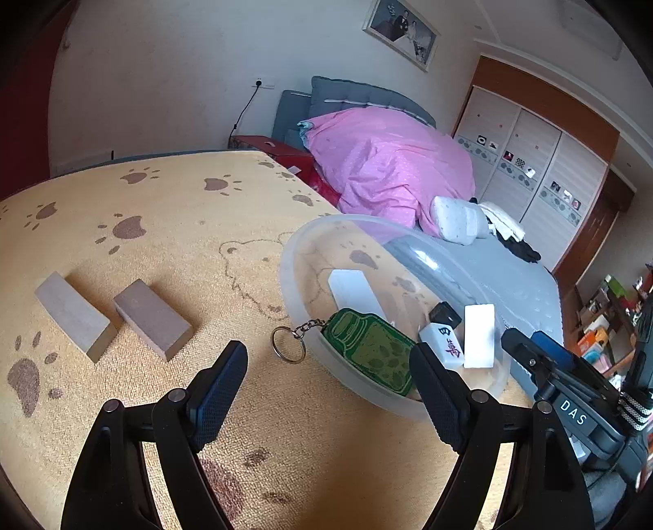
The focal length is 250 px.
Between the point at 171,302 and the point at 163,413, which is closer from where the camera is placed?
the point at 163,413

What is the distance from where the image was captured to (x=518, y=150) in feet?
7.844

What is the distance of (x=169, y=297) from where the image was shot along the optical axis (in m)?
0.160

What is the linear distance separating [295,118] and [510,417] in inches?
71.91

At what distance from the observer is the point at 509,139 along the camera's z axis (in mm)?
2431

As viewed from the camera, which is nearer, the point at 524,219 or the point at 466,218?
the point at 466,218

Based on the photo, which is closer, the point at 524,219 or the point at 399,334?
the point at 399,334

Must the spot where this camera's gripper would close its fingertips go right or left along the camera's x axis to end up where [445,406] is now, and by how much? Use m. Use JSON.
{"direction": "right", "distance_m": 0.041}

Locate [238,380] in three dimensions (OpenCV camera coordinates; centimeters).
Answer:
(-3.8, 4.5, 9.8)

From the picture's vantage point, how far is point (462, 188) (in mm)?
1572

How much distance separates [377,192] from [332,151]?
0.408m

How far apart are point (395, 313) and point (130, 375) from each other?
0.216m

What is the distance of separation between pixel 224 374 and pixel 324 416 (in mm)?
80

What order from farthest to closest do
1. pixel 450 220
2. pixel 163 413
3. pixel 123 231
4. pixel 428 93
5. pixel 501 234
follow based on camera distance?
pixel 428 93 → pixel 501 234 → pixel 450 220 → pixel 123 231 → pixel 163 413

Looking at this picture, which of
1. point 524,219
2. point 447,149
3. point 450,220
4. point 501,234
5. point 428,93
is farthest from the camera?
point 524,219

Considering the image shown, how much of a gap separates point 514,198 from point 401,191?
286.4cm

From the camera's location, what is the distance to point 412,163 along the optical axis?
1064mm

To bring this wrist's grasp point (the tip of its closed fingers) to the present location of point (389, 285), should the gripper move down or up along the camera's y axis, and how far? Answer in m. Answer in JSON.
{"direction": "up", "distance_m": 0.026}

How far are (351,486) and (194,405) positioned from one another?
0.103m

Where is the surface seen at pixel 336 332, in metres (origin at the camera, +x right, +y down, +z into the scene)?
(0.006, 0.032, 0.144)

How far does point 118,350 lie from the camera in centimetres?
11.5

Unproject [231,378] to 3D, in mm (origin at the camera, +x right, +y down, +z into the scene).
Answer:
(-38, 41, 90)

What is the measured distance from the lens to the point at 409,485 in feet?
0.358

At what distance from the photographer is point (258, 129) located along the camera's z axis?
1476 millimetres

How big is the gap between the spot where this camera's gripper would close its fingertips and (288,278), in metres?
0.057

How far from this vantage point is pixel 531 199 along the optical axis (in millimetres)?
2470

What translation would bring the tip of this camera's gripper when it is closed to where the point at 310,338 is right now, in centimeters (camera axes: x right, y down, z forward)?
(-0.9, 0.0, 0.7)
